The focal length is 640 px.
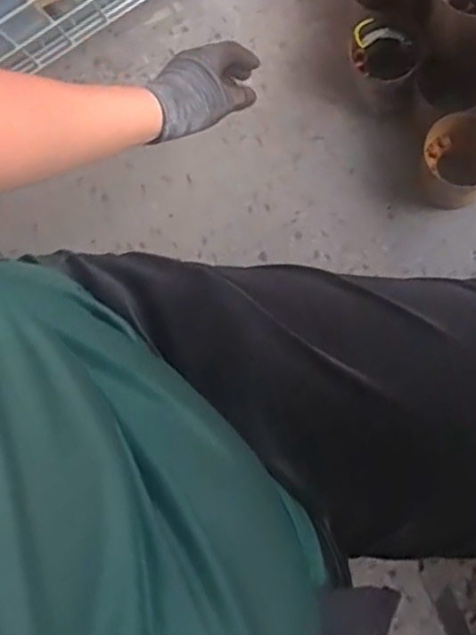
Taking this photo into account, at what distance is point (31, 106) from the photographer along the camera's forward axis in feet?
1.653

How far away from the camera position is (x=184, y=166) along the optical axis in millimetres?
902

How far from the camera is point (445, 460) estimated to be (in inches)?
15.07

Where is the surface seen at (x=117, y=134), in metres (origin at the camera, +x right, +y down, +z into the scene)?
(-0.106, -0.166, 0.576)

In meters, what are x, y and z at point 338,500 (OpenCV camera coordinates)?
(0.064, 0.106, 0.418)

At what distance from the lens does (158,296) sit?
479mm

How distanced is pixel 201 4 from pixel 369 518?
76.4 centimetres

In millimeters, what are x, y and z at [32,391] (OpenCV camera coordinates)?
(-72, 23, 263)

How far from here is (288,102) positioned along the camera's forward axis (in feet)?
2.874

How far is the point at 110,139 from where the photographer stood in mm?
575

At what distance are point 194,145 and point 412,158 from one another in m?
0.310

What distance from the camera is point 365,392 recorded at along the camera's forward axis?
393 millimetres

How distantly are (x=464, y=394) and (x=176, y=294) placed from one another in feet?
0.682

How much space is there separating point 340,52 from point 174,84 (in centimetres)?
32.7

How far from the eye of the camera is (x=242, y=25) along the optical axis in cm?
89.0

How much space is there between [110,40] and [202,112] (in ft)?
1.273

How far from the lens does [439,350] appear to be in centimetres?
38.9
